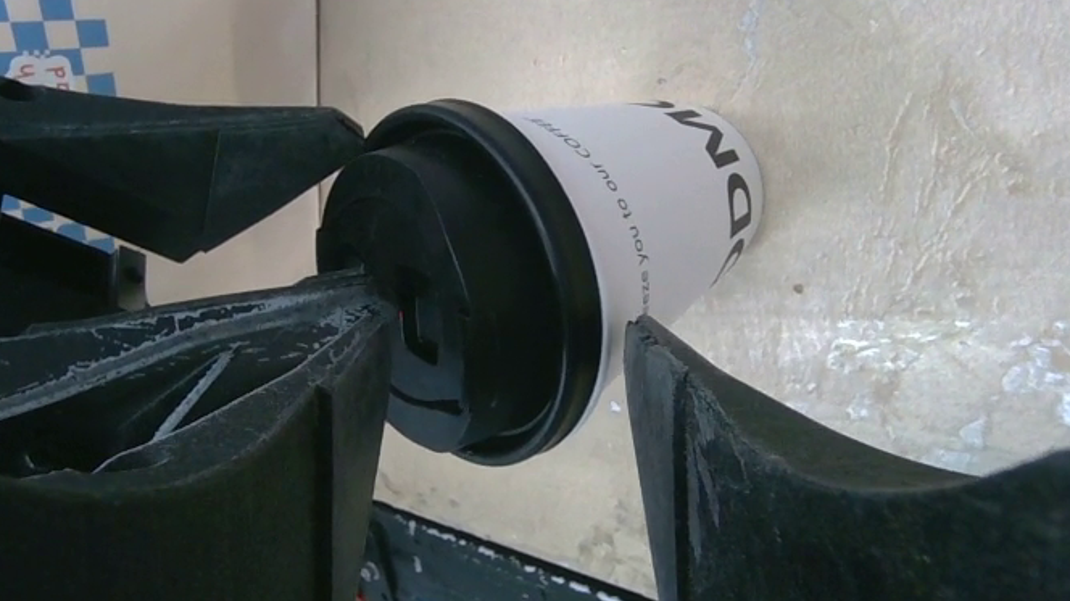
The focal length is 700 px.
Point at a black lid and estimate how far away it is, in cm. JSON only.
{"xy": [452, 215], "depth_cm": 14.3}
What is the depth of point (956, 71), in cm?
18.1
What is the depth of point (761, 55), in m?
0.215
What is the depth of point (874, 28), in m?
0.191
